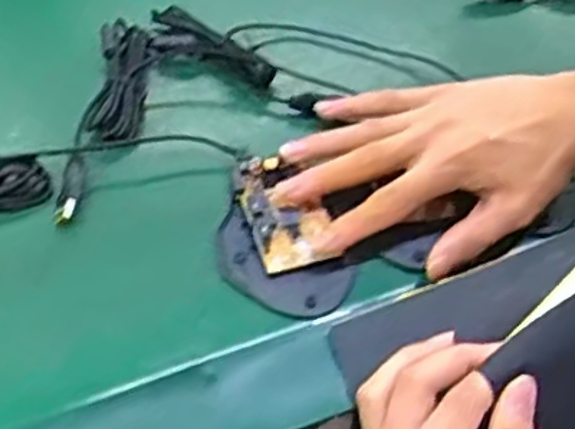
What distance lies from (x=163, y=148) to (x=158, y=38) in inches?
3.67

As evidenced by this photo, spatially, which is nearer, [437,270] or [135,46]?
[437,270]

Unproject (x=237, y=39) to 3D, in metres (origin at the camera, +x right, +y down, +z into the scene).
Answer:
(-0.033, -0.117, 0.585)

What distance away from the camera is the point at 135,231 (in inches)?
20.26

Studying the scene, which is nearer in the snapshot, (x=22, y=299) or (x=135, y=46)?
(x=22, y=299)

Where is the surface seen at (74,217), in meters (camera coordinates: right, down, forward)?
(-0.123, 0.002, 0.510)

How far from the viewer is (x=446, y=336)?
44.7cm

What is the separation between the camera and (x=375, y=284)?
48.7cm

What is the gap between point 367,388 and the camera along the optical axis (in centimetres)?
43.8

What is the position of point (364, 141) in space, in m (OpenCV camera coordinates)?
(0.044, -0.042, 0.503)

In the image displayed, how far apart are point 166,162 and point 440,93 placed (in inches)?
6.62

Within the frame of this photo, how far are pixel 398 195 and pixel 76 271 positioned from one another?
18.8 cm

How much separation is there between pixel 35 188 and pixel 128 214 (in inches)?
2.15

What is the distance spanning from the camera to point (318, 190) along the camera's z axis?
49.4cm

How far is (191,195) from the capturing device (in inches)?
20.57

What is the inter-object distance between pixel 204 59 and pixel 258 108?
0.05 m

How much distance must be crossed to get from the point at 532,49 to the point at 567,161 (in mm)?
179

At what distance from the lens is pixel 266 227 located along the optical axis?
0.49 m

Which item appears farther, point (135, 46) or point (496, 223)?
point (135, 46)

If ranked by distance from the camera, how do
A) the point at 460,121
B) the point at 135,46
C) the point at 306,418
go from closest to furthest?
the point at 306,418 → the point at 460,121 → the point at 135,46

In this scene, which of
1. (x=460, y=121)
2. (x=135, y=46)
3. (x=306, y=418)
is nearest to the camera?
(x=306, y=418)

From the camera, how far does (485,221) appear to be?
0.48 metres

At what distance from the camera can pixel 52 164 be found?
1.690 ft
